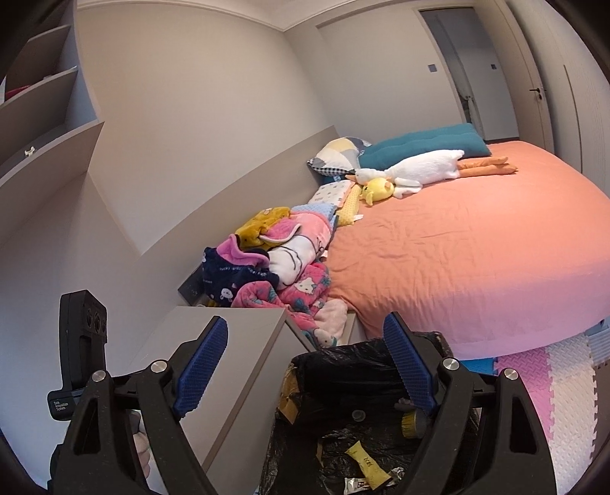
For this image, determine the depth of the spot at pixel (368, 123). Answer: ~236.7 cm
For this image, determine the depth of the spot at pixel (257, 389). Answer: ~37.3 cm
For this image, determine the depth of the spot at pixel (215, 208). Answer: ~96.1 cm
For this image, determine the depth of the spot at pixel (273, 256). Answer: ~85.7 cm
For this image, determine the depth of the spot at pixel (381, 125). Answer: ~232.4 cm
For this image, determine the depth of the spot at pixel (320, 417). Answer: ~44.3 cm
